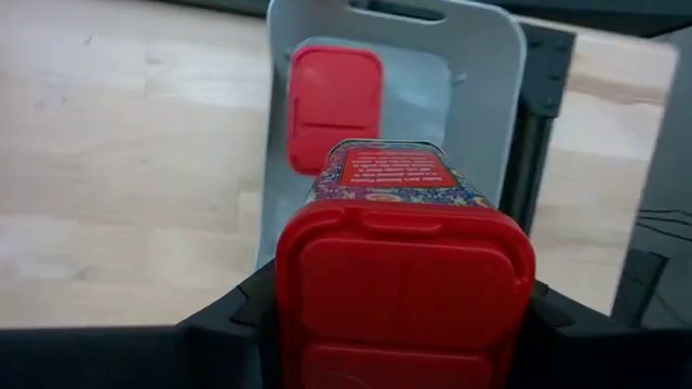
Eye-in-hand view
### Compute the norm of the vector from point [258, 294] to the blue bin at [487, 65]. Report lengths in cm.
19.5 cm

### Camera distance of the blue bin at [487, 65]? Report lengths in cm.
20.6 cm

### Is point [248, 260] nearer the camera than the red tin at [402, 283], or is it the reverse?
The red tin at [402, 283]

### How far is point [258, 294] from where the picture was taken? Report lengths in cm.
7.0 cm

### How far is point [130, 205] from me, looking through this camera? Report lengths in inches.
10.0 in

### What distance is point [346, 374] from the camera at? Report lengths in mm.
70 mm

